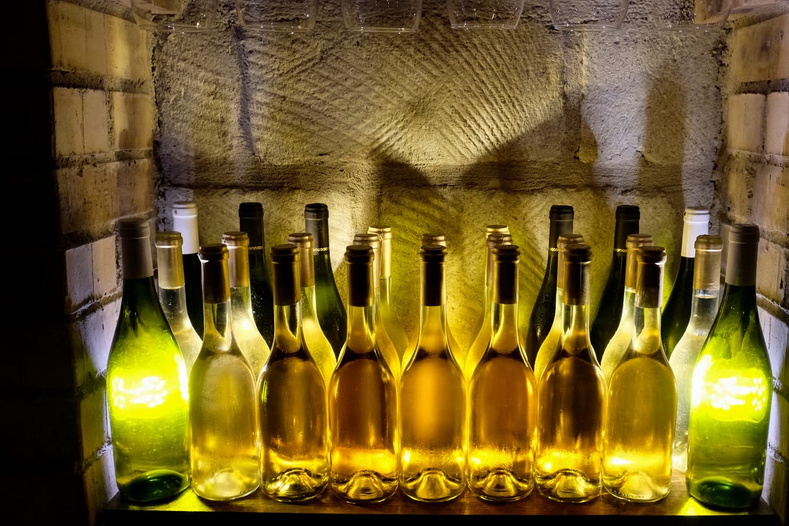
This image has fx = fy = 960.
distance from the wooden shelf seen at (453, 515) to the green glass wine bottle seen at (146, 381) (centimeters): 35.7
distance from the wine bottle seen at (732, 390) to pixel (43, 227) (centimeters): 72.4
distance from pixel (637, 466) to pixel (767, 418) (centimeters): 14.6
